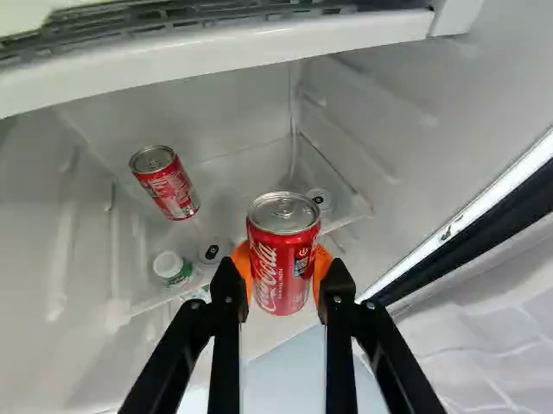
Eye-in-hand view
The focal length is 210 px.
Any idea how wide the red can located at (279,228) is in cm? Leave out the unit.
Answer:
4.5
what depth is the red can located at (279,228) at
I need it in cm. Leave out the unit.
Answer:
12.6
